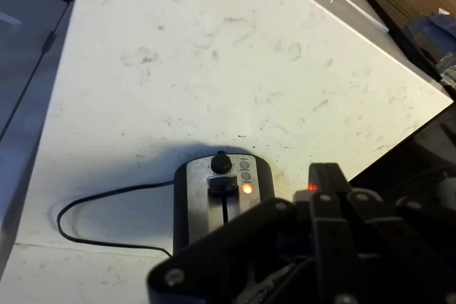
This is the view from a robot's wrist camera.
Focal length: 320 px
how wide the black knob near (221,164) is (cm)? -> Looks like 2.9 cm.
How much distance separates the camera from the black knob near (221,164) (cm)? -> Maybe 43.0 cm.
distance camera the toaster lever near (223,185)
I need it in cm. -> Roughly 42.8 cm from the viewpoint.
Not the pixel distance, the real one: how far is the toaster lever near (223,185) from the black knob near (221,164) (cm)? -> They're about 2.9 cm apart.
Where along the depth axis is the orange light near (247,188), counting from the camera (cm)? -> It's about 42.8 cm away.
